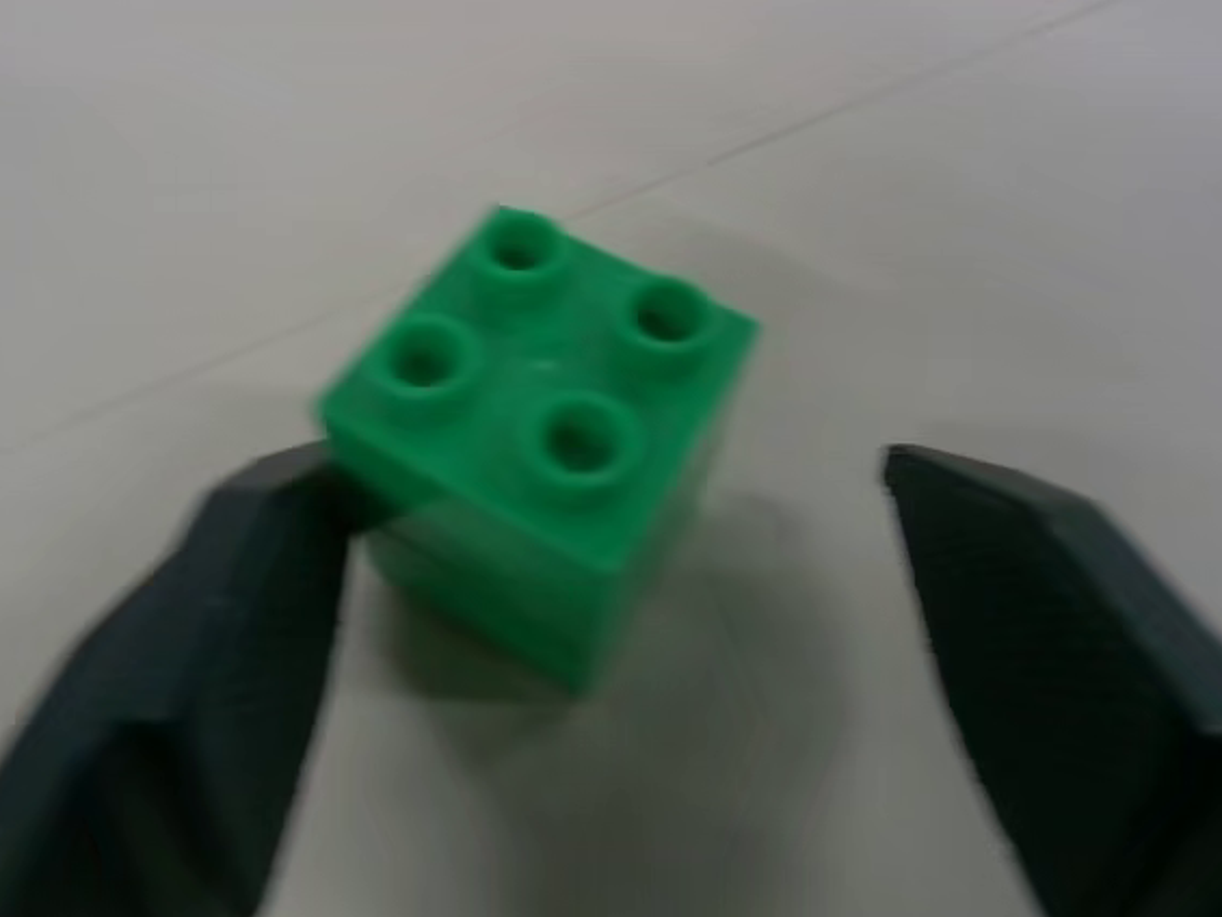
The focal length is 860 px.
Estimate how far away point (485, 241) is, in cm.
9.1
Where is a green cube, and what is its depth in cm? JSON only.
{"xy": [533, 414], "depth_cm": 7.9}
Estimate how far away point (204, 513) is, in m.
0.075
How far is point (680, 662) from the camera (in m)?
0.101
